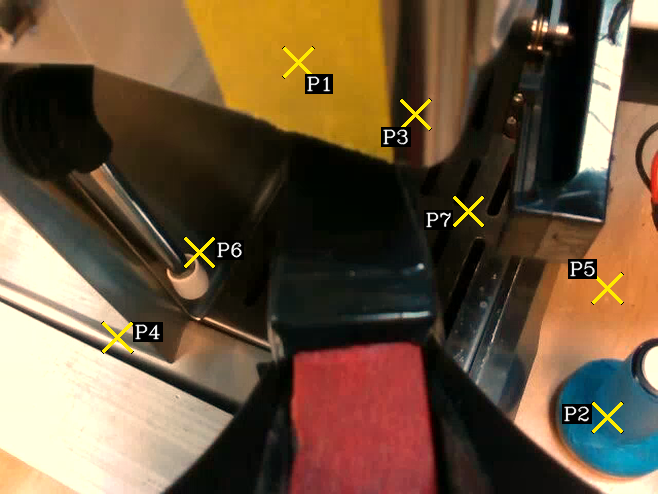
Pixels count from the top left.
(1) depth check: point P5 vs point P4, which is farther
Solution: point P5
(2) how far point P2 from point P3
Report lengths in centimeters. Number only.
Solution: 21.8
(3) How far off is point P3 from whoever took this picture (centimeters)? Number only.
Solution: 7.5
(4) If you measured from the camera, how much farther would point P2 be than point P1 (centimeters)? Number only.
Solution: 17.7
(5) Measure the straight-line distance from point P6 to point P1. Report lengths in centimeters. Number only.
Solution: 17.7
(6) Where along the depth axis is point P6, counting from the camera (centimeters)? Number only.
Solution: 24.5
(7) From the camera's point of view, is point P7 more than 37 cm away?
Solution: no
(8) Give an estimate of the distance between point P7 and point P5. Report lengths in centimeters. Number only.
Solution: 9.1
